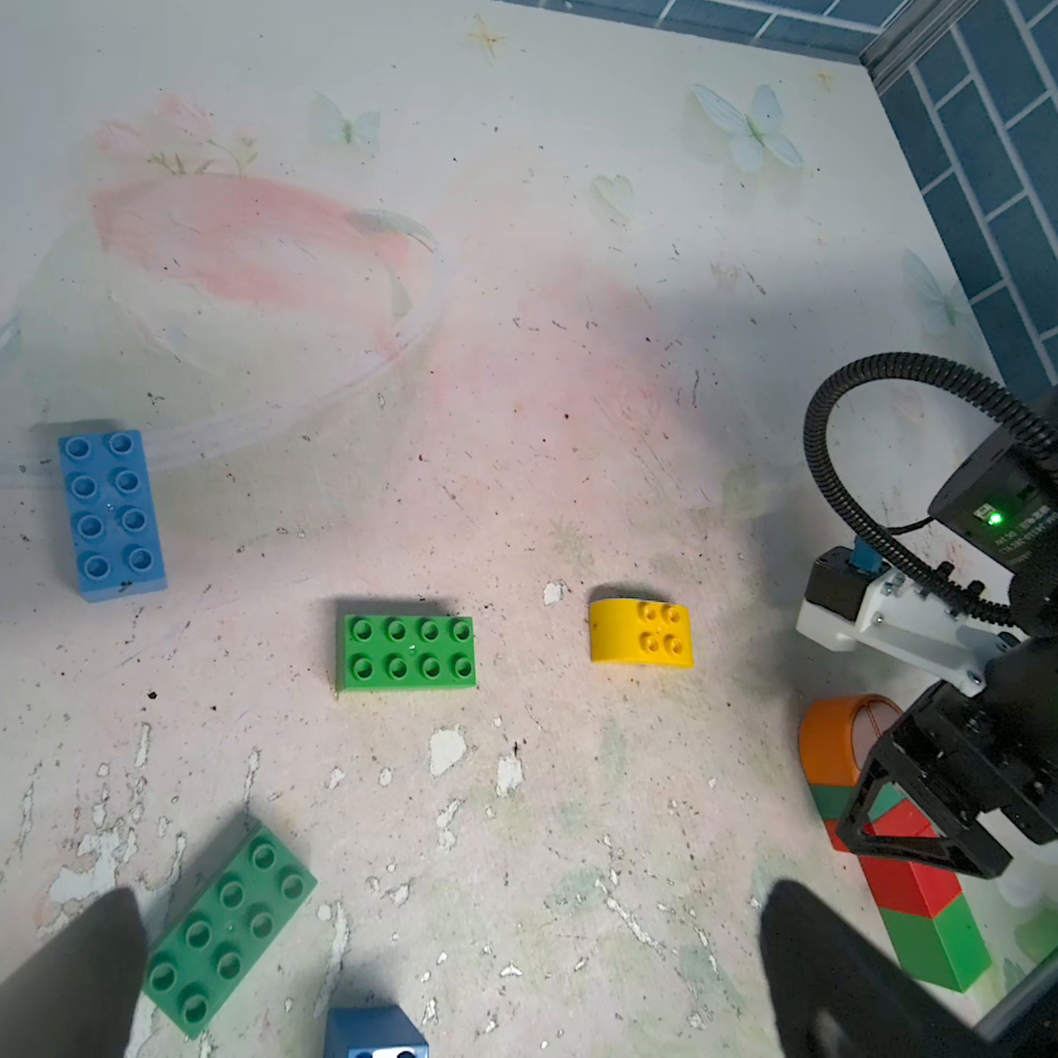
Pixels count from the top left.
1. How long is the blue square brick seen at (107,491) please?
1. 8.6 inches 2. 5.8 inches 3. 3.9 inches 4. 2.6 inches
4
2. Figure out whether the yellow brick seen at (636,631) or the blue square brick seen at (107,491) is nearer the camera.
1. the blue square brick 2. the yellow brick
1
